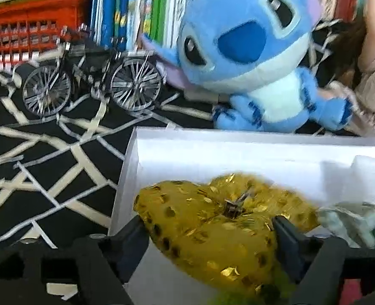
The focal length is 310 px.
the model bicycle at (87, 82) depth estimate ... 36.5 centimetres
pixel (182, 236) depth estimate ... 12.9 centimetres
the red basket at (15, 19) depth estimate ... 33.5 centimetres
pixel (304, 155) depth estimate ... 29.1 centimetres
the white box at (256, 154) depth estimate ... 28.8 centimetres
pixel (261, 53) depth estimate ... 28.2 centimetres
far object the gold sequinned bow at (214, 217) vs pixel (127, 24) ... pixel (127, 24)
